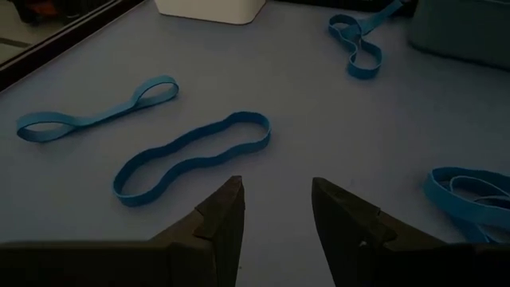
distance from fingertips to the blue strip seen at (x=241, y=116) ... 17.6 cm
